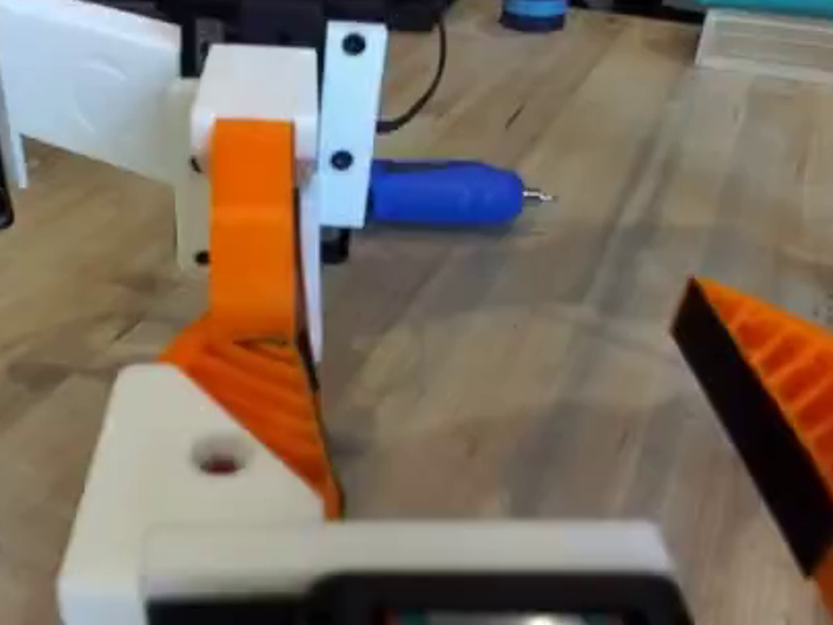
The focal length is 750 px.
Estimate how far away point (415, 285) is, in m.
0.475
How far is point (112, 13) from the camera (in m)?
0.268
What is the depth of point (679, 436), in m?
0.373
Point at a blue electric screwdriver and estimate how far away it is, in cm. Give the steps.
Pixel: (425, 192)
Edges: (458, 161), (458, 225)
Span in pixels = 225 - 161 = 64 px
Physical span ~ 4.3 cm
Depth = focal length * physical span / span in pixels = 750 * 4.3 / 64 = 50.4 cm
